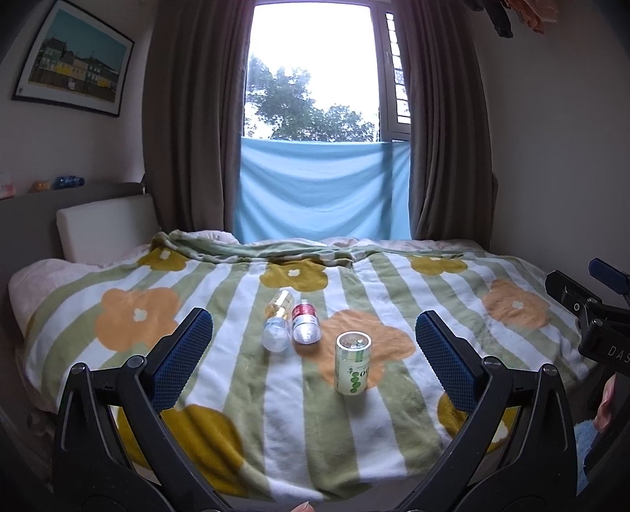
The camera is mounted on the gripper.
Which has more distance from the camera: the flowered blanket @ (x=244, y=394) or the spot @ (x=278, y=321)?
spot @ (x=278, y=321)
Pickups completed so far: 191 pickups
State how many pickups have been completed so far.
So far, 191 pickups have been completed.
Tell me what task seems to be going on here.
A two-jawed gripper seems to be about to pick up the bottles and can lying on a bed.
How far from the camera would you say the spot at pixel (x=208, y=67) is? Give it in cm.
91.6
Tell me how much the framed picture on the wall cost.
I can't tell the framed picture's price from a photo.
What's the camera depth reading for the spot at pixel (x=351, y=115)? Give it in cm.
130.8
Say the depth of the red label @ (x=305, y=322). Give it in cm.
54.4
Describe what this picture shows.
A gripper's two dark jaws reach toward a bed with a striped, flowered blanket holding two bottles and a can, in front of a window with grey curtains and a blue cloth over its lower part.
